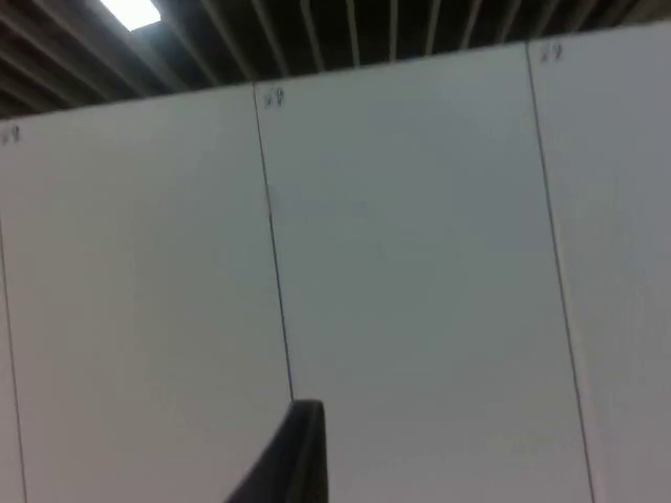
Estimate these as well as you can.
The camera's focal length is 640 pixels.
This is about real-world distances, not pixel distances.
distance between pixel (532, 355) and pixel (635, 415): 4.1 inches
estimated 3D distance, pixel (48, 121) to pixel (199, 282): 8.8 inches
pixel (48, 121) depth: 25.4 inches
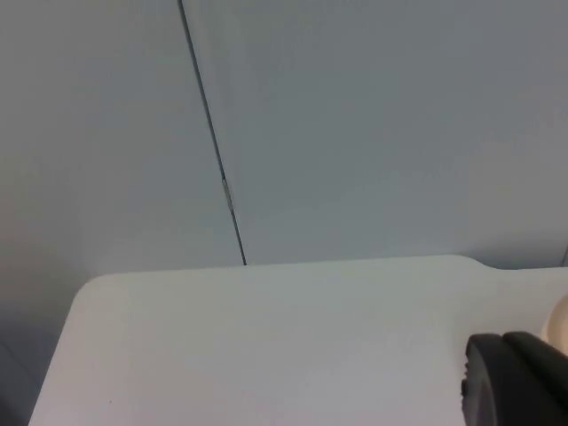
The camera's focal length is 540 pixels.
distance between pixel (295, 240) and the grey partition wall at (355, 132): 6.8 inches
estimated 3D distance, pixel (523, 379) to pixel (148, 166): 20.4 inches
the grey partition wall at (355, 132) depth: 21.1 inches
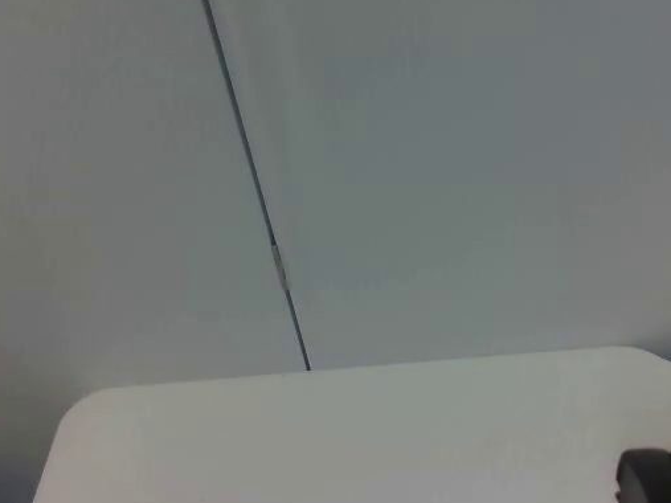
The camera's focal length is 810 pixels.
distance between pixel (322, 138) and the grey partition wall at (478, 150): 4.0 inches
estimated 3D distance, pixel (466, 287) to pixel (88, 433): 13.5 inches
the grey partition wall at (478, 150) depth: 20.9 inches
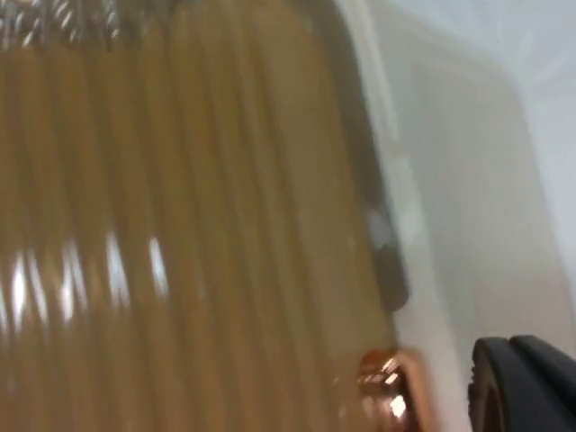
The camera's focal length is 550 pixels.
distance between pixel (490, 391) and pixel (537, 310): 5.6 inches
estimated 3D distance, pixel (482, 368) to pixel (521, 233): 5.7 inches
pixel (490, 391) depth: 4.2 inches
